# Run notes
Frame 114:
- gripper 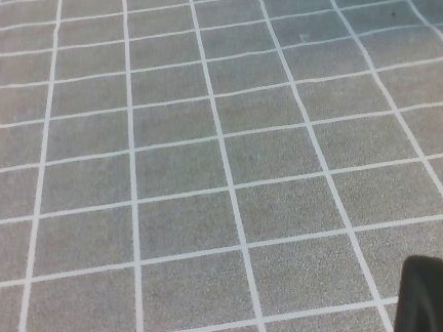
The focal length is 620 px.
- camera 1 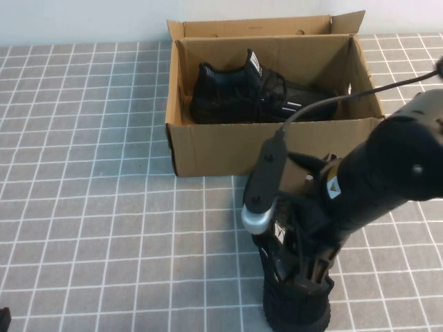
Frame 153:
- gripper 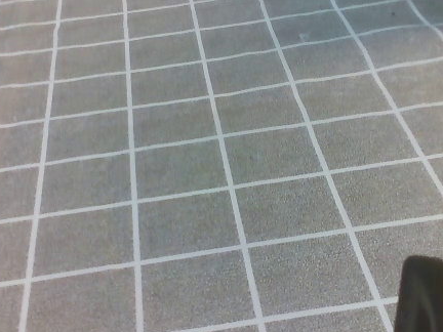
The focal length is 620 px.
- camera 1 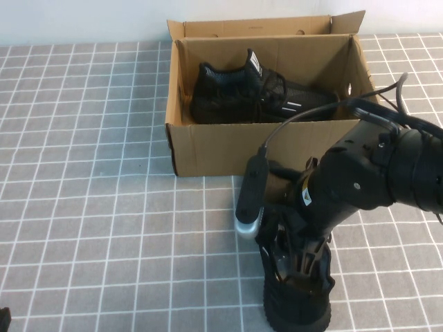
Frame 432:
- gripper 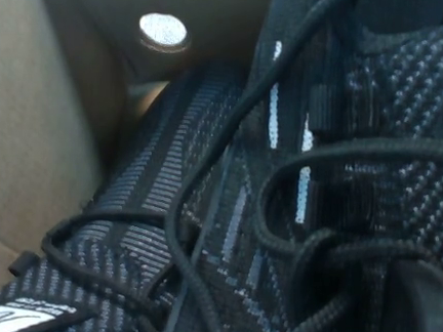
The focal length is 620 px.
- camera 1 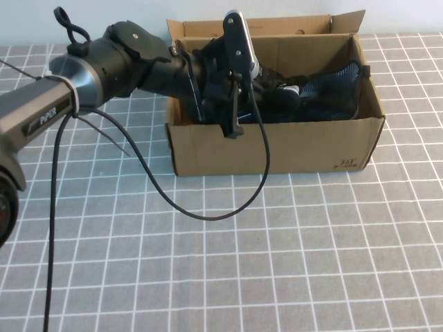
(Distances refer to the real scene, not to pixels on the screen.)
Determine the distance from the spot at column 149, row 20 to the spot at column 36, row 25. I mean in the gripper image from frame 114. My estimate is 0.081 metres.
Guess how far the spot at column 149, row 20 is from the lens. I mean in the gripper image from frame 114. Approximately 0.437 metres.
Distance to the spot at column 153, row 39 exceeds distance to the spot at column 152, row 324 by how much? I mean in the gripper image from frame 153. About 0.167 metres further away.
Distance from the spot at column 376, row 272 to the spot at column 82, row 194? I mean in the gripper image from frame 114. It comes to 0.147 metres.
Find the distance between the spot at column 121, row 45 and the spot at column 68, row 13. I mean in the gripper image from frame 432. Roughly 0.036 metres.
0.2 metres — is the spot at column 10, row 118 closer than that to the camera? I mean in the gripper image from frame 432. no
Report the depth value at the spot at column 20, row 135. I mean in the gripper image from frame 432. I'd estimate 0.255 metres.
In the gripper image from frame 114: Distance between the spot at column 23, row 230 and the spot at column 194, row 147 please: 0.096 metres or so.
